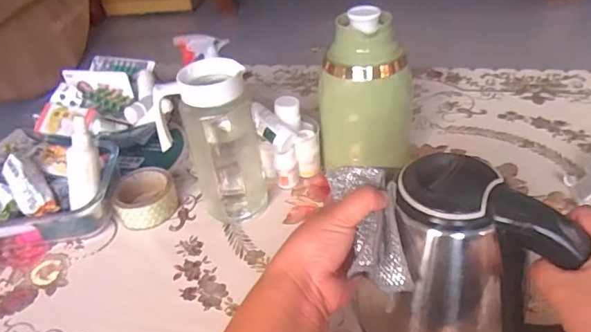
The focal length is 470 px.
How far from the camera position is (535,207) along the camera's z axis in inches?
13.61

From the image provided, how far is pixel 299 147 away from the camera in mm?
660

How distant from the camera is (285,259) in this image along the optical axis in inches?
13.97

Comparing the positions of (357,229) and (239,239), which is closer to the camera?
(357,229)

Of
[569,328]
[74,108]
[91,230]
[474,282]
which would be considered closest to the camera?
[569,328]

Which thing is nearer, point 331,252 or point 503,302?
point 331,252

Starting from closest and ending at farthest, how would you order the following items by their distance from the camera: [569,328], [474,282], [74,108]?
[569,328] < [474,282] < [74,108]

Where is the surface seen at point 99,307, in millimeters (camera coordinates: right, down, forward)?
(-225, 163, 539)

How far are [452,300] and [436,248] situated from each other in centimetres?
5.9

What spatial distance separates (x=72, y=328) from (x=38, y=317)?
0.171ft

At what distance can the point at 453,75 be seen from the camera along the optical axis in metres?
0.908

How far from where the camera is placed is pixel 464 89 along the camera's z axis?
2.820ft

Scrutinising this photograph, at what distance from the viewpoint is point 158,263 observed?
581mm

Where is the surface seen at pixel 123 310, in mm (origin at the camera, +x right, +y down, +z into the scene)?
(-195, 163, 530)

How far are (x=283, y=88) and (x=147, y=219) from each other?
42.9 centimetres

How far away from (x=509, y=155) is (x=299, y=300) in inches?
19.30

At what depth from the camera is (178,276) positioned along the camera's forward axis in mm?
567

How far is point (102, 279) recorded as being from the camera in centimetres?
57.4

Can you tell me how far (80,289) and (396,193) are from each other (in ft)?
1.339

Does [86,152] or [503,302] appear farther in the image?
[86,152]

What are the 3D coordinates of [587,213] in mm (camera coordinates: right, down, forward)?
(218, 35, 346)

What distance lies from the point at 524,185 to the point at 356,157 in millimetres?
232

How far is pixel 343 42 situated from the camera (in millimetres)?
606
